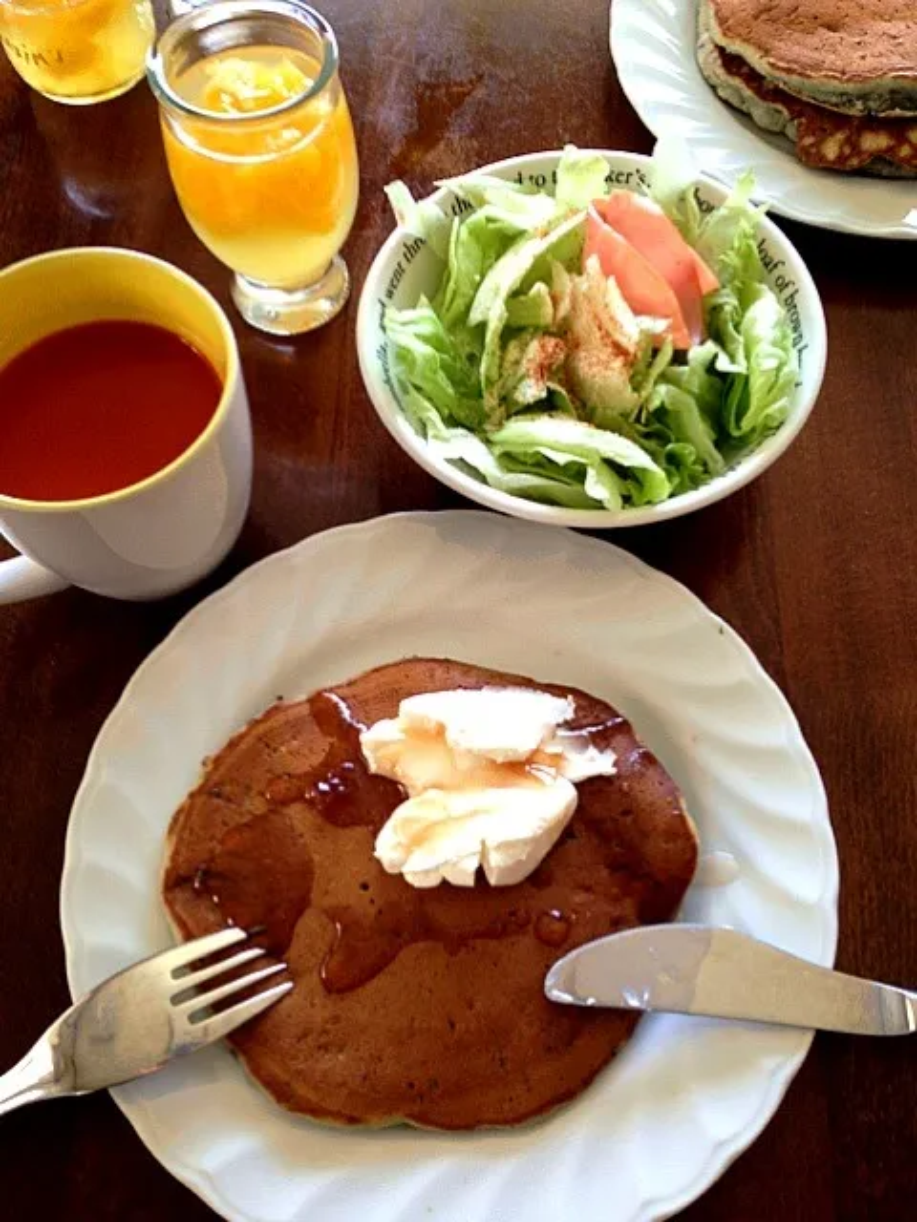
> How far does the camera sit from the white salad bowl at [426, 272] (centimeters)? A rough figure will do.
64
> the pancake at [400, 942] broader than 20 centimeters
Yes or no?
No.
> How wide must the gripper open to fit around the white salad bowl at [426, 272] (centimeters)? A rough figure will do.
16
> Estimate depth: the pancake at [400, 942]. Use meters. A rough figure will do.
0.53
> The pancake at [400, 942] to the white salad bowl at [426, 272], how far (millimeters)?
237
